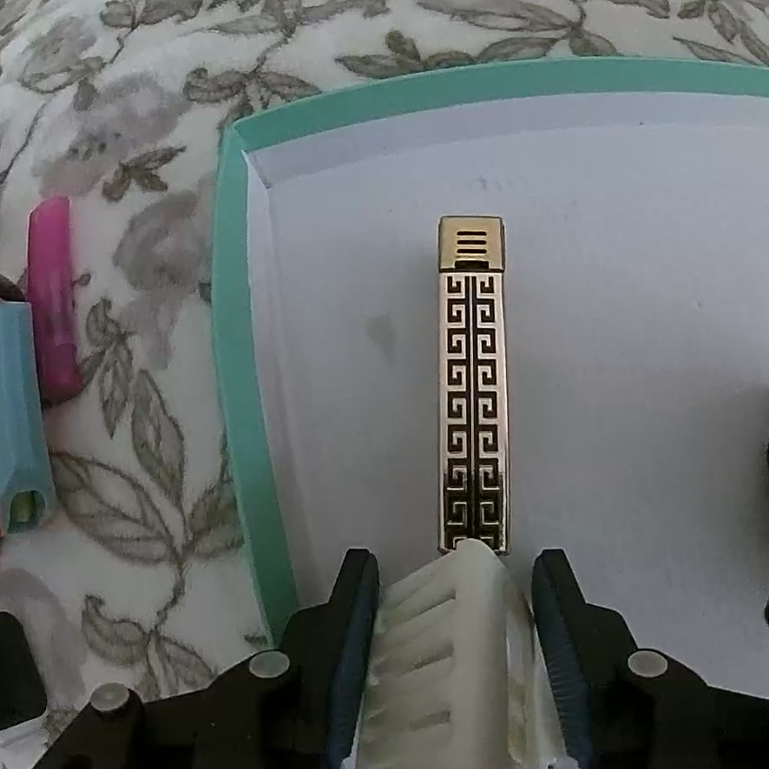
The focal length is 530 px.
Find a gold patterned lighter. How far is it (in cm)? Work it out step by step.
Location: (472, 386)
Opposite edges: (439, 385), (506, 384)
Size in the image = √((506 - 439)² + (385 - 384)²) = 67 px
True size ≈ 1.4 cm
Distance from the camera = focal length × true size / size in the image = 530 × 1.4 / 67 = 11.1 cm
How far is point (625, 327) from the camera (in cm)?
13.7
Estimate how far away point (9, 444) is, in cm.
10.6
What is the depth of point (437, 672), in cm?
8.5
